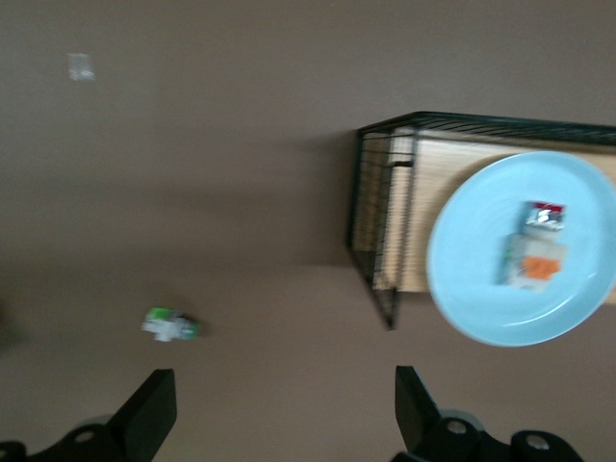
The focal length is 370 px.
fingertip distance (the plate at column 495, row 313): 28.5 centimeters.
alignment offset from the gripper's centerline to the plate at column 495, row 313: 19.5 centimeters to the right; 3.4 centimeters down.
